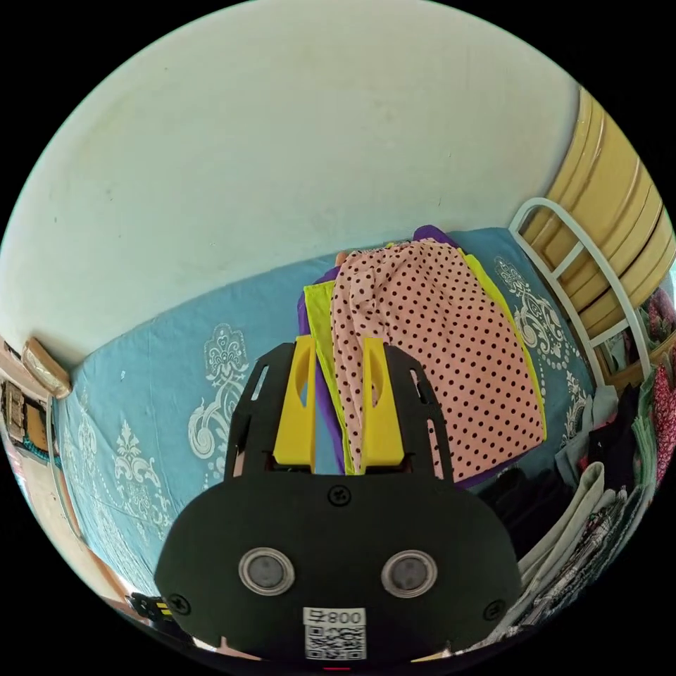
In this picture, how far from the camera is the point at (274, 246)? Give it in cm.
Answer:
43.3 centimetres
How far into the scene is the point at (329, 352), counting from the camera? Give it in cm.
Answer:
31.3 centimetres
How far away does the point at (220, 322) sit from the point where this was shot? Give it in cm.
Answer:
42.3 centimetres
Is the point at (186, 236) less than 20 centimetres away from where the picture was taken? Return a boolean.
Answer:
false
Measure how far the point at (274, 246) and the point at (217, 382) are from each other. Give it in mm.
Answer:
338 millimetres
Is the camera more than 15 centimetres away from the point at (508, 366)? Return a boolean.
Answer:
true
